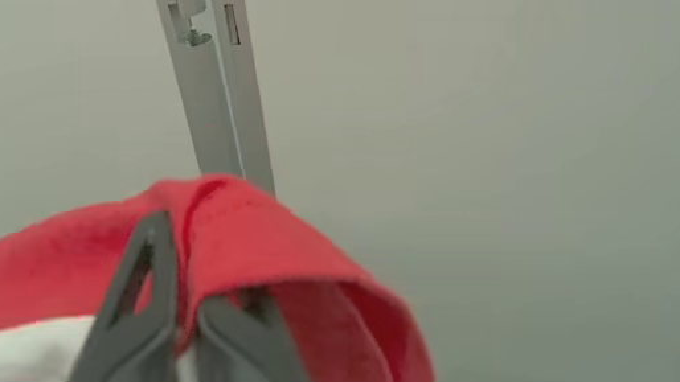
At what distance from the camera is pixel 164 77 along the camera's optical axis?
0.570m

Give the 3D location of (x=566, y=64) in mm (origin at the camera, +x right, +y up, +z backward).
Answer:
(146, 85, -484)

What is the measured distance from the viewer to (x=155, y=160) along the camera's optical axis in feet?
2.061

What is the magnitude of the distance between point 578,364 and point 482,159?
0.716 feet

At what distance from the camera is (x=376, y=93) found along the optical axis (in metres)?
0.530

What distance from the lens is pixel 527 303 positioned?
0.610 meters

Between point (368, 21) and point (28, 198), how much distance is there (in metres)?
0.456

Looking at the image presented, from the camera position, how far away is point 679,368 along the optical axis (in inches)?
23.96

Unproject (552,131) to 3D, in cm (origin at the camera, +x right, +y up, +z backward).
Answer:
(14.5, 4.3, -51.5)

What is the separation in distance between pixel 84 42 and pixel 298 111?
8.28 inches

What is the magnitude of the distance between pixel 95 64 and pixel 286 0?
7.94 inches

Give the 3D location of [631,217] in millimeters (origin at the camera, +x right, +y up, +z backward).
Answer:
(203, -19, -539)

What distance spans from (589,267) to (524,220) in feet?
0.202

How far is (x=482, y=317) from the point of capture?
24.88 inches

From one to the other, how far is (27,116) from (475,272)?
0.463m

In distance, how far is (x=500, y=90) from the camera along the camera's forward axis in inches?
19.92

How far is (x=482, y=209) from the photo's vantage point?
22.36 inches

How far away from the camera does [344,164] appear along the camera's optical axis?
576mm
